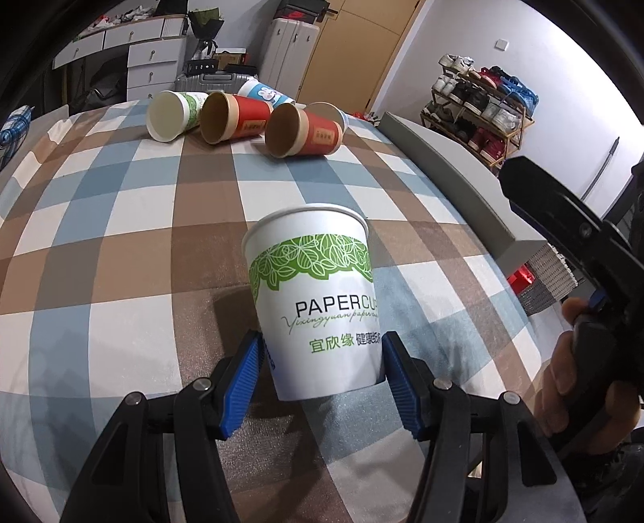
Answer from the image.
If you convert top-origin pixel y to y-up coordinates using y' = height - y, which has the larger y', the red cup at (x=229, y=117) or the white-green cup at (x=307, y=255)? Format: JSON Answer: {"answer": "the red cup"}
Suppose scene points in front of the lens get negative z values. Which object's z is the maximum of the two, the white-green cup at (x=307, y=255) or the red cup at (x=229, y=117)? Format: JSON Answer: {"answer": "the white-green cup"}
